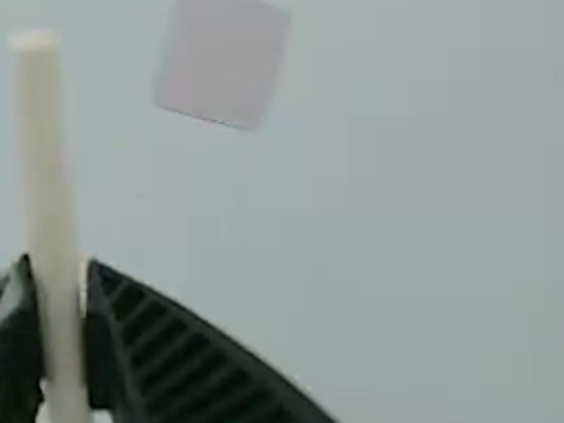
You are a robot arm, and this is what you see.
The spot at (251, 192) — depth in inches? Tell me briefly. The spot at (251, 192) is at a depth of 17.0in.
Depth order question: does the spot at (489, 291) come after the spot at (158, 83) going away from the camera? yes
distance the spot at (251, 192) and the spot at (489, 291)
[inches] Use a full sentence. The direct distance between the spot at (251, 192) and the spot at (489, 291) works out to 5.0in.
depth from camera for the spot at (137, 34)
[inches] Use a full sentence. In this image, the depth of the spot at (137, 34) is roughly 15.7in.
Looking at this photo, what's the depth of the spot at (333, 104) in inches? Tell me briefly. The depth at the spot at (333, 104) is 17.1in.
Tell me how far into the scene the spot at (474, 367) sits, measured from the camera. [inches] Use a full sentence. From where the picture was taken, the spot at (474, 367) is about 19.1in away.
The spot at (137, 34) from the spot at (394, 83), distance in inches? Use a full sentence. Measured point to point, the spot at (137, 34) and the spot at (394, 83) are 4.7in apart.
